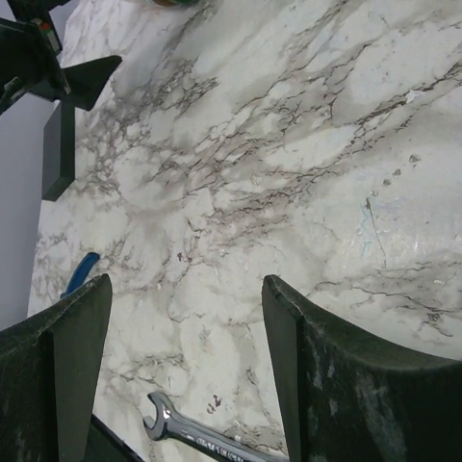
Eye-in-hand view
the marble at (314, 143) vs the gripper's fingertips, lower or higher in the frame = higher
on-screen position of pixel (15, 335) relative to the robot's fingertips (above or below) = below
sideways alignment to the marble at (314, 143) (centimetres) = 9 right
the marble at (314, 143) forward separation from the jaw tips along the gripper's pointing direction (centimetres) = 14
